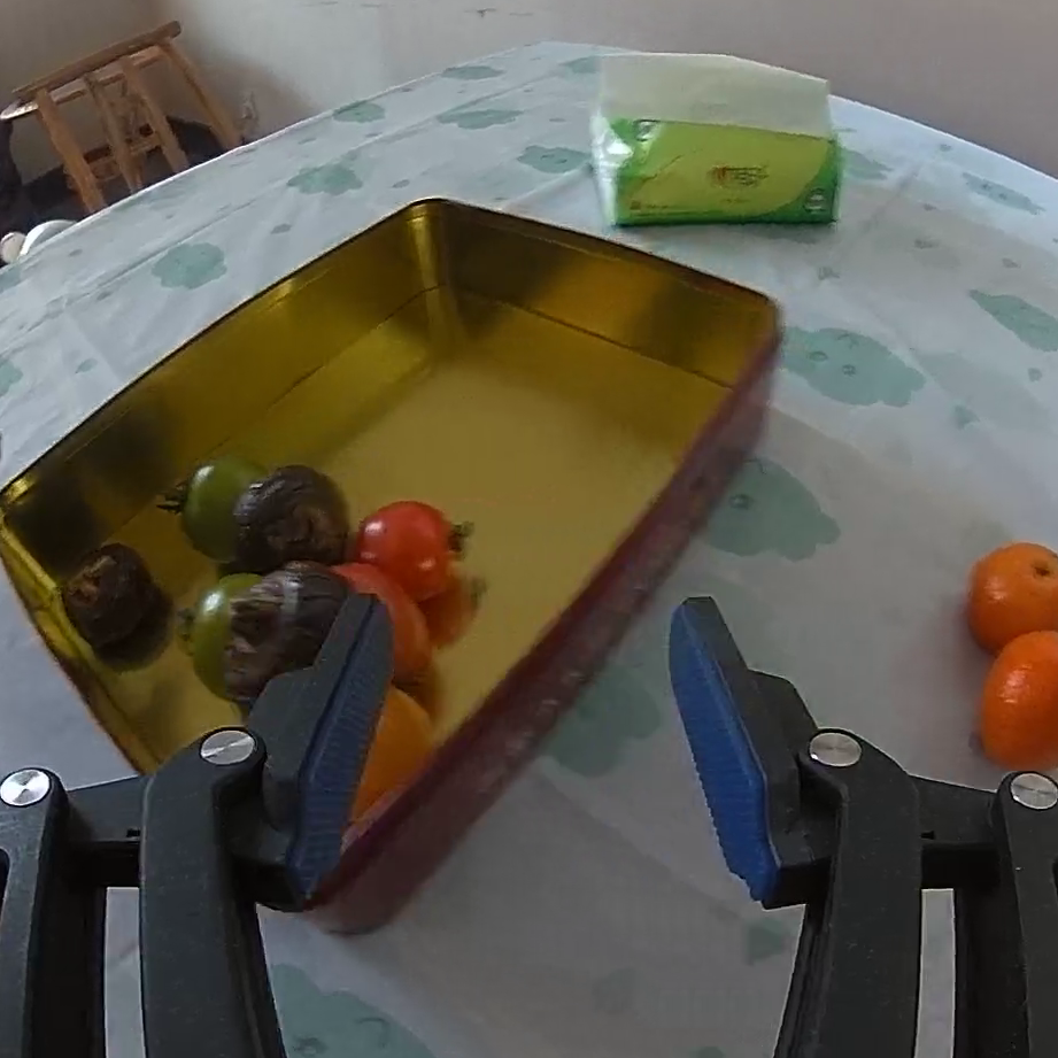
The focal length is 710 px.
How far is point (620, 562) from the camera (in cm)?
16.7
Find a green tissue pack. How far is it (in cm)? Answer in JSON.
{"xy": [693, 134], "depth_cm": 34.4}
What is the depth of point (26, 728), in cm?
17.8
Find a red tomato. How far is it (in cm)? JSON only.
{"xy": [406, 539], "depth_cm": 19.9}
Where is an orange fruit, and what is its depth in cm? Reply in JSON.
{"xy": [1025, 591], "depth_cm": 16.7}
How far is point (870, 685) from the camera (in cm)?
17.9
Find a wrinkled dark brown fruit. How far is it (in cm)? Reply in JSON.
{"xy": [291, 518], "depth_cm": 19.7}
